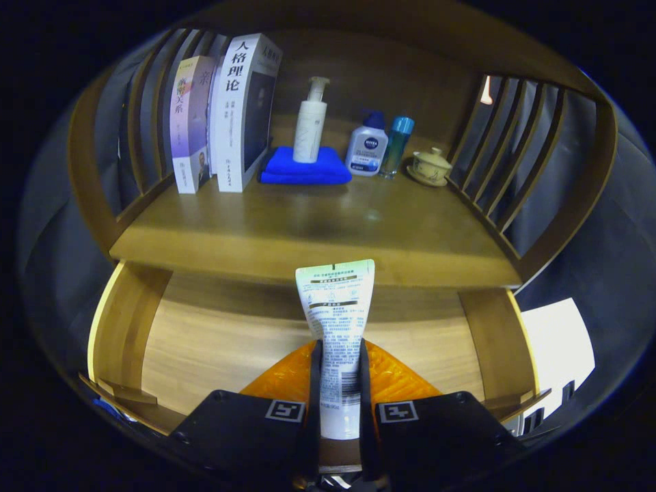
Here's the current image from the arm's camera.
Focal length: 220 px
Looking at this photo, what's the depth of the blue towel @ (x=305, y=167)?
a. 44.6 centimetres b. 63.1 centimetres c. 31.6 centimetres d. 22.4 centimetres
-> c
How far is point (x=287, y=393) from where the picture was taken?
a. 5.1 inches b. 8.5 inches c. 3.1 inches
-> c
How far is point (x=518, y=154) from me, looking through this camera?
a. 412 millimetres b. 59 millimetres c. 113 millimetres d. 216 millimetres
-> d
